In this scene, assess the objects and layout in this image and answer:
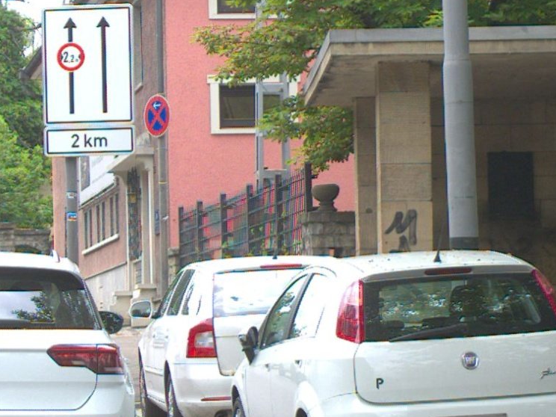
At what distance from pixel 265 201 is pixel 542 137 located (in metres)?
13.9

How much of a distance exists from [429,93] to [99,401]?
12.9m

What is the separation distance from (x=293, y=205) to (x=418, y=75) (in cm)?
878

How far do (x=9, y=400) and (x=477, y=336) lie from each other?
2.74 m

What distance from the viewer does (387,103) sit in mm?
28272

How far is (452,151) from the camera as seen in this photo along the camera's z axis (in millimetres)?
25120

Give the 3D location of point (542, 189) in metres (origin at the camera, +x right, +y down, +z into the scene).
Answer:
(2.90, -0.21, 28.46)

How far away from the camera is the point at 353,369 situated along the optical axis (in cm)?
1391

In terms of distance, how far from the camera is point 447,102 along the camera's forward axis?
25.2 metres

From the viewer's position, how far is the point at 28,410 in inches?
496

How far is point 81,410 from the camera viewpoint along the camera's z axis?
41.6ft

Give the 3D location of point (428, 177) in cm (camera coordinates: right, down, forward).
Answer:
(147, -30, 2518)

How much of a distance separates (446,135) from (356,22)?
450 cm

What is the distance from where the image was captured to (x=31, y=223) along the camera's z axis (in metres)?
61.1

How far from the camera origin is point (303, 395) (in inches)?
586

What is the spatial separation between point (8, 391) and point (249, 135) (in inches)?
1166

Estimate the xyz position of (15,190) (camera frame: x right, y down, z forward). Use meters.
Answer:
(-6.78, -0.45, 65.92)

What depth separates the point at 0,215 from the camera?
216 feet
